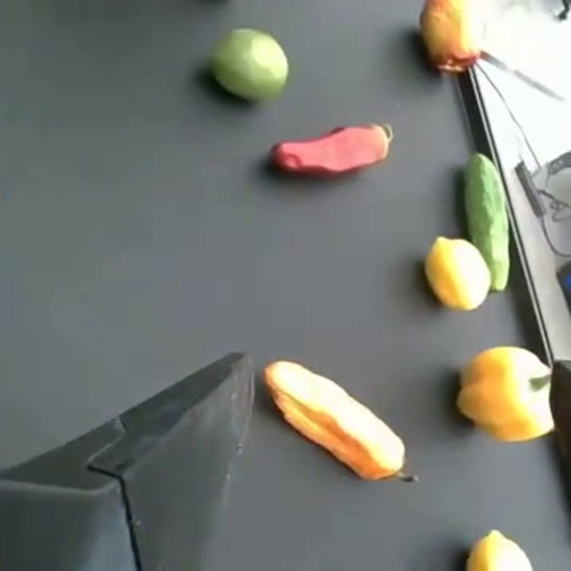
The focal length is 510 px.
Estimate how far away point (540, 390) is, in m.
0.430
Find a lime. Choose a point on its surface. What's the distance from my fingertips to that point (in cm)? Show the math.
Where the fingertips would meet: at (410, 376), depth: about 10.9 cm
Lime: at (249, 57), depth: about 36.7 cm
Ahead = object depth - fingertip depth = 36.7 - 10.9 = 25.8 cm
Right of the fingertips: about -9.1 cm
Down from the fingertips: about -18.5 cm
Straight-line distance = sqrt(ahead^2 + right^2 + down^2) = sqrt(25.8^2 + (-9.1)^2 + (-18.5)^2) = 33.0 cm
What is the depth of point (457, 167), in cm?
59.2
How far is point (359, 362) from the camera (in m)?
0.410
